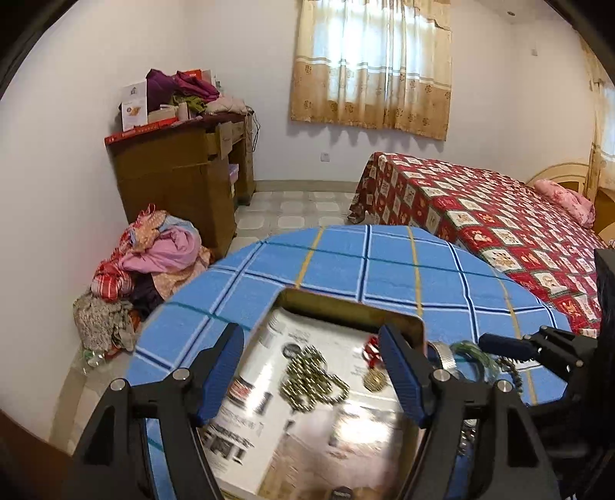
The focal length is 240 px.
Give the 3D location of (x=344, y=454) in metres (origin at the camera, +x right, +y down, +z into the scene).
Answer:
(0.027, 0.149, 0.142)

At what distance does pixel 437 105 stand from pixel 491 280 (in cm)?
214.9

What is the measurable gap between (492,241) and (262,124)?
6.470 feet

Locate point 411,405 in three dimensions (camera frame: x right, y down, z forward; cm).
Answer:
(3.6, 5.0, 6.8)

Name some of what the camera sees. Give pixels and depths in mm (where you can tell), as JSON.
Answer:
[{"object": "red ornament", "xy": [371, 352], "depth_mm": 216}, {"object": "small round gold pendant", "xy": [375, 379], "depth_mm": 197}, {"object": "curtained window", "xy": [373, 65]}, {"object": "open tin", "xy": [408, 327], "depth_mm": 213}, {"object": "bed", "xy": [500, 215], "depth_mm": 555}, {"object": "printed paper sheet", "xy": [308, 423], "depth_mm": 163}]

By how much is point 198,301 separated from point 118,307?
85.1 cm

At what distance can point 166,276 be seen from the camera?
35.15 inches

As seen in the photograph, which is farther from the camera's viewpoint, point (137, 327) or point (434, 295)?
point (137, 327)

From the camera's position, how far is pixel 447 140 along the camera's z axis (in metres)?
1.810

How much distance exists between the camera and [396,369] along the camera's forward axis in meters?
0.089

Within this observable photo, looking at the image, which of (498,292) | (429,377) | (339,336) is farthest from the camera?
(498,292)

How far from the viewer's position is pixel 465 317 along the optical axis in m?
0.249

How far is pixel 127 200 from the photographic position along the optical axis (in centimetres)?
95.2

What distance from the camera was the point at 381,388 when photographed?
18.9cm

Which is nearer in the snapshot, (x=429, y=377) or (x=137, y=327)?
(x=429, y=377)

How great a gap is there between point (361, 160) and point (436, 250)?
1935 millimetres

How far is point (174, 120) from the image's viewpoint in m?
0.823

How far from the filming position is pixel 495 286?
0.929 feet
